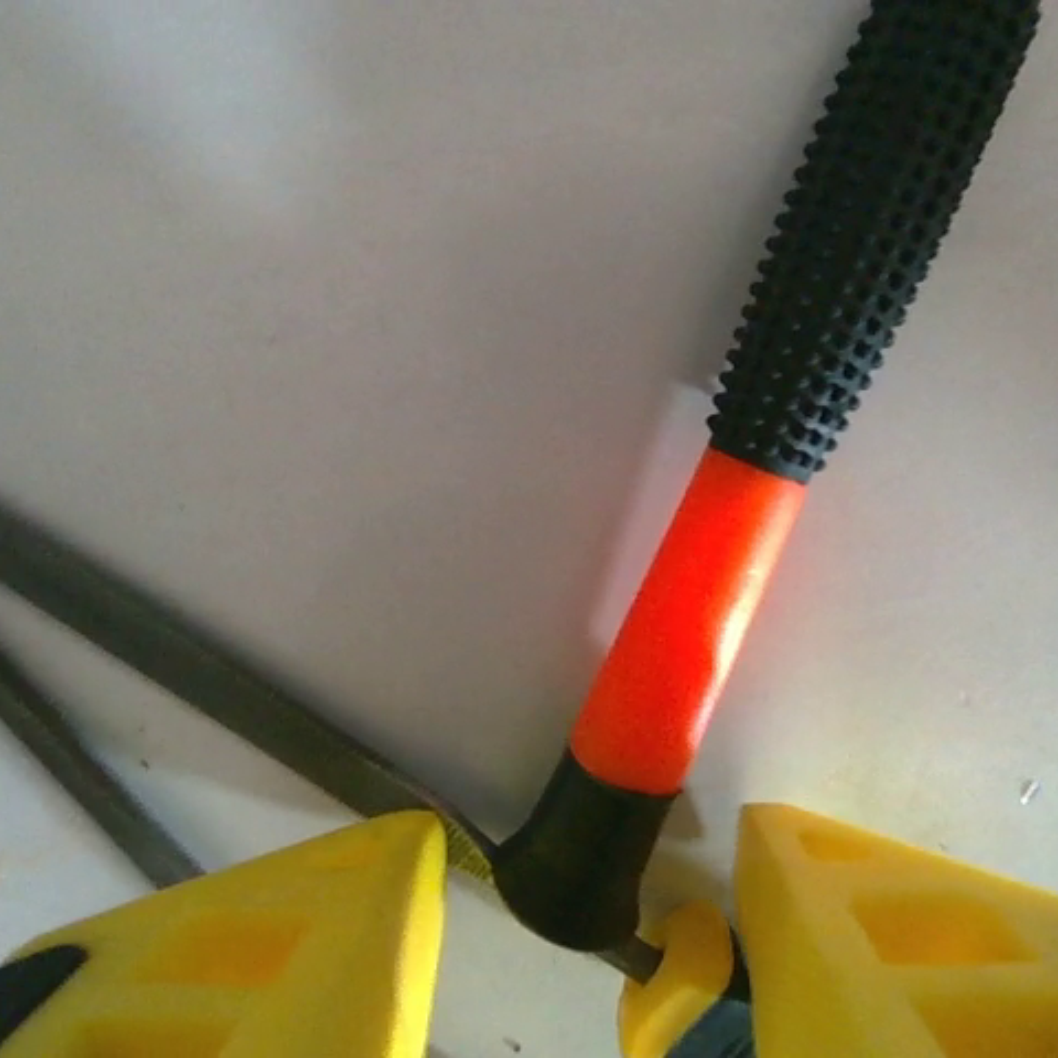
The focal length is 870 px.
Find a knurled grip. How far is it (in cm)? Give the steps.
Location: (862, 254)
Edges: (794, 188), (933, 251)
Size in pixels = sqrt((933 - 794)^2 + (251 - 188)^2) = 153 px
Physical size ≈ 1.3 cm
Depth = focal length * physical size / size in pixels = 870 * 1.3 / 153 = 7.4 cm
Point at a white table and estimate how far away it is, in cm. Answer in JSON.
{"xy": [307, 265], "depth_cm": 7.9}
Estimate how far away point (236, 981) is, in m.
0.063
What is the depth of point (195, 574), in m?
0.087
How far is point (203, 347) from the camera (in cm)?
8.1
